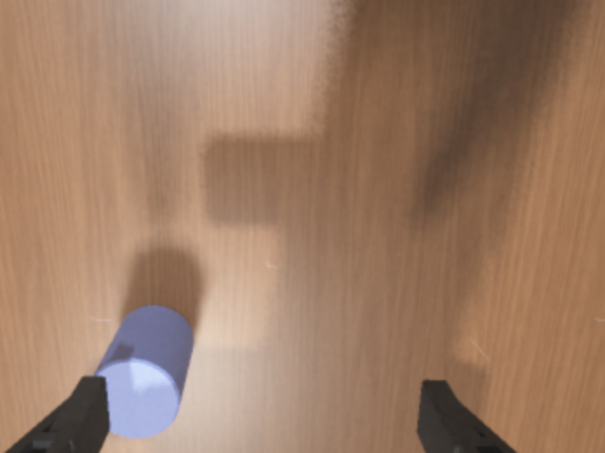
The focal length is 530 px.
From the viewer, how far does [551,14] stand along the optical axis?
0.181m

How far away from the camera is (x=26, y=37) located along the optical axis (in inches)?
6.66

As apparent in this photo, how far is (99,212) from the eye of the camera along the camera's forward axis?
18.8cm

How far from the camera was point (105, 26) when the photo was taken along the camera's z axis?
0.170 meters

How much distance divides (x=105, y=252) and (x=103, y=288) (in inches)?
0.59

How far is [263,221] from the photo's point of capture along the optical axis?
0.637 feet

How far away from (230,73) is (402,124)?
0.062 metres

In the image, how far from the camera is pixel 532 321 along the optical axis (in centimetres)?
21.5

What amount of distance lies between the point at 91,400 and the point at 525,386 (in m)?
0.173

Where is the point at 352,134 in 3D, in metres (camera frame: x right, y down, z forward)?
(0.017, -0.032, 0.187)

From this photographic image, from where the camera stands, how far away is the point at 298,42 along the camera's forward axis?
177mm

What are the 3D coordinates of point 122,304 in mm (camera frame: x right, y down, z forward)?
(-69, 30, 199)

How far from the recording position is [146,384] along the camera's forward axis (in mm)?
165
